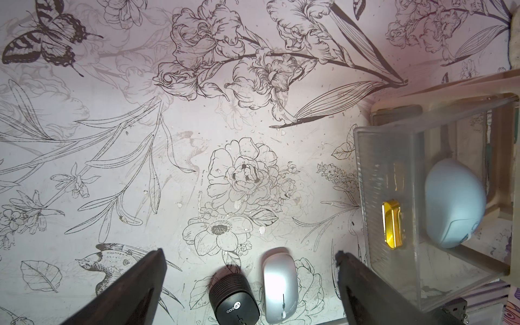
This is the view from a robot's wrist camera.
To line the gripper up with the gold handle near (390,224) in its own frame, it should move 14 cm to the right and 5 cm down.
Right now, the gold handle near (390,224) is 17 cm from the gripper tips.
